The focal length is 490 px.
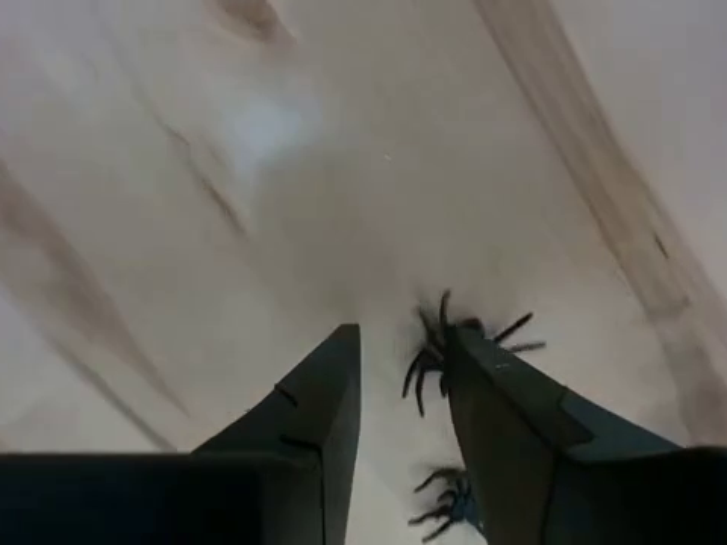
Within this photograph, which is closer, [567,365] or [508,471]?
[508,471]

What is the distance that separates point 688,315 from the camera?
0.11 m

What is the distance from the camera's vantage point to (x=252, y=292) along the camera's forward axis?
0.367ft

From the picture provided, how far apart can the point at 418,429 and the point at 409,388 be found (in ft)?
0.04

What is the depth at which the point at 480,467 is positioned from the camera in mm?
86

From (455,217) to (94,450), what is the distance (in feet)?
0.36

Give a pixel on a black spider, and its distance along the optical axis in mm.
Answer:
[435,347], 117 mm

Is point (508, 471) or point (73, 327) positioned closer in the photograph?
point (508, 471)

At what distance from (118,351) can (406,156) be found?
0.08 metres

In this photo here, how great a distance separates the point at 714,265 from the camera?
0.11 metres

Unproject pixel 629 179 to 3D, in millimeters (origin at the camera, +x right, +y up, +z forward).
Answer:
(56, 20, 103)

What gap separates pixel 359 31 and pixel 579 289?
0.07 m

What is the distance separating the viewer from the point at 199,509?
0.04 m

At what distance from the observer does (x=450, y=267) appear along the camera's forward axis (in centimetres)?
11.0

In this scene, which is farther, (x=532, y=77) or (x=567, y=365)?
(x=567, y=365)

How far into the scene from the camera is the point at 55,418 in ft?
0.41

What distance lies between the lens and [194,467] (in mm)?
35

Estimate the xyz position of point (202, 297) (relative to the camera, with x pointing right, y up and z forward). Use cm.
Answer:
(-3.7, -0.6, 11.2)
